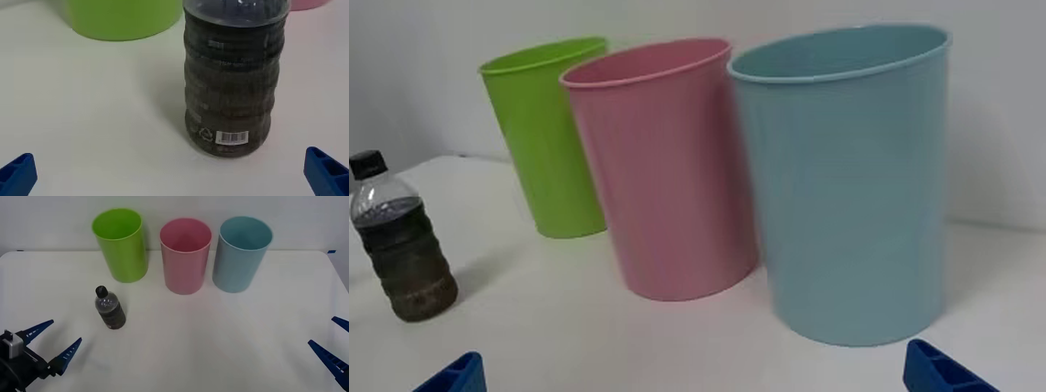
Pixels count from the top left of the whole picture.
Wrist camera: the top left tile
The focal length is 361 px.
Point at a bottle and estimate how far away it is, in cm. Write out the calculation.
Position in the image: (235, 31)
Edge pixels: (185, 25), (285, 25)
Span in the image = 285 - 185 = 100 px
Physical span ~ 6.3 cm
Distance from the camera = focal length * physical span / span in the image = 361 * 6.3 / 100 = 22.7 cm
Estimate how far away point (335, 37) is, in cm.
40.8
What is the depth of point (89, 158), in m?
0.281
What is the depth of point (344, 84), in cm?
33.9
